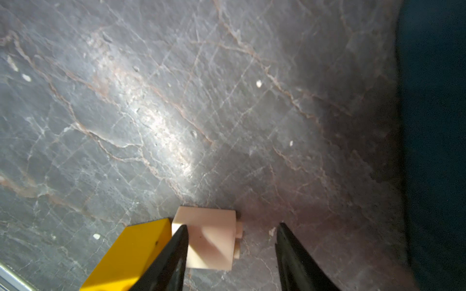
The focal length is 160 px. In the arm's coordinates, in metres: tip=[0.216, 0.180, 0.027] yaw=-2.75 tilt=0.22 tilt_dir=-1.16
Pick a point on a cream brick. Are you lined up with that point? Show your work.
Cream brick: pixel (212, 239)
Spot straight below the gripper: (228, 227)
Offset right in the image: about -0.010 m
Offset up in the image: about -0.007 m
Image right, in the arm's axes = (cos(yaw), sin(yaw)) = (cos(-2.75), sin(-2.75)) = (-0.924, -0.382)
Image up, in the arm's axes = (-sin(yaw), cos(yaw)) = (0.382, -0.924)
Move = offset right * image right + offset up * image up = -0.010 * (-0.924, -0.382) + (-0.007) * (0.382, -0.924) = (0.007, 0.010) m
Goal = tip + move = (0.216, 0.180) + (0.007, 0.010) = (0.223, 0.190) m
Distance to move = sqrt(0.007^2 + 0.010^2) = 0.012 m
Lined up (within 0.02 m)? 0.012 < 0.02, so yes
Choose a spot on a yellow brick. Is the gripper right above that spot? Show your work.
Yellow brick: pixel (136, 251)
Spot straight below the gripper: (228, 227)
Offset right in the image: about -0.052 m
Offset up in the image: about -0.007 m
Image right, in the arm's axes = (cos(yaw), sin(yaw)) = (cos(-2.75), sin(-2.75)) = (-0.924, -0.382)
Image up, in the arm's axes = (-sin(yaw), cos(yaw)) = (0.382, -0.924)
Move = offset right * image right + offset up * image up = -0.052 * (-0.924, -0.382) + (-0.007) * (0.382, -0.924) = (0.045, 0.026) m
Goal = tip + move = (0.216, 0.180) + (0.045, 0.026) = (0.261, 0.206) m
Distance to move = sqrt(0.045^2 + 0.026^2) = 0.052 m
Lined up (within 0.02 m)? 0.052 >= 0.02, so no
